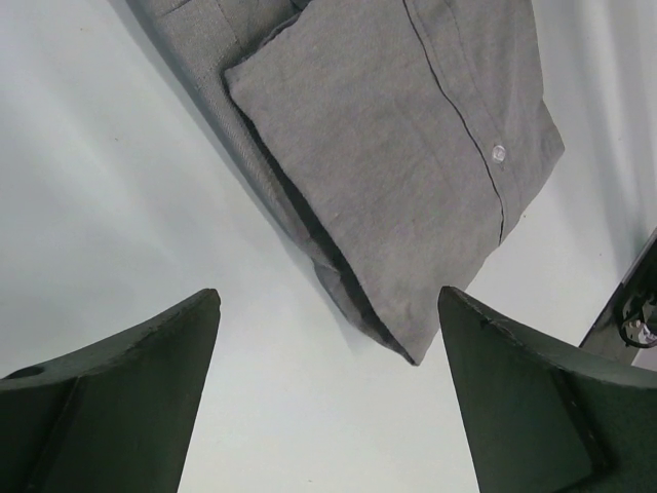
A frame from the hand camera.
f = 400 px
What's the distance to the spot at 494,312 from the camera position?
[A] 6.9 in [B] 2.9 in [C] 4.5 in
C
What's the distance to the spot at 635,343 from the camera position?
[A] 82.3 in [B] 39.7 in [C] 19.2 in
C
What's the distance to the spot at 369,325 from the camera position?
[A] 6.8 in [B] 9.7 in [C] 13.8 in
B
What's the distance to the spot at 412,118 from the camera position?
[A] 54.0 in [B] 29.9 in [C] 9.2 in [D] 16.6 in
C
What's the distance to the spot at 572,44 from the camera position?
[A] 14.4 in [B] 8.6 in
A
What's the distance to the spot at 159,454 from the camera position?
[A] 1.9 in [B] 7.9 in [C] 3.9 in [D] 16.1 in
C
